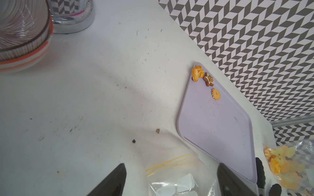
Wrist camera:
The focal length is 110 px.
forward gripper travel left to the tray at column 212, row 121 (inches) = 9
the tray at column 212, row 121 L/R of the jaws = right
